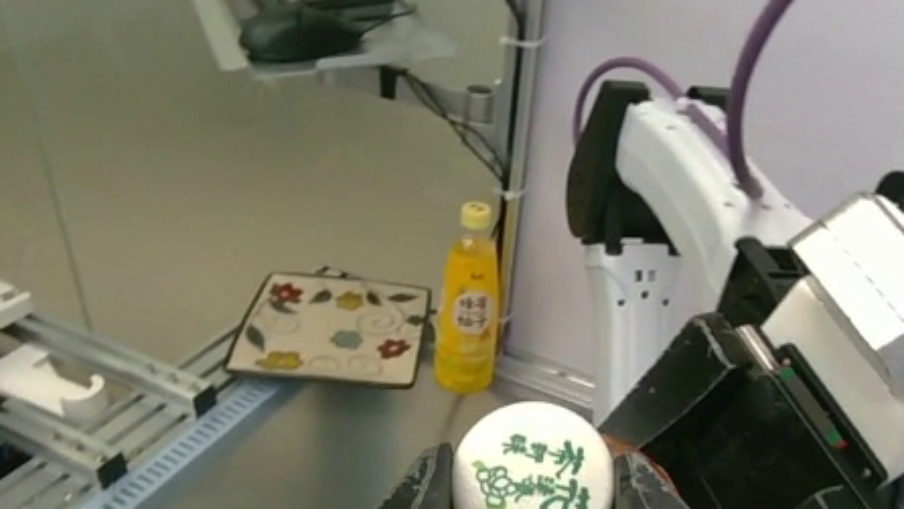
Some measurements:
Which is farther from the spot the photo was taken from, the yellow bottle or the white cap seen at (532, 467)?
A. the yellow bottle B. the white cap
A
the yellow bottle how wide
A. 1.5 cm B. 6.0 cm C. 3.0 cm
B
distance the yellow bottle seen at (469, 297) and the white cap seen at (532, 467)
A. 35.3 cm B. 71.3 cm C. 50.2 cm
B
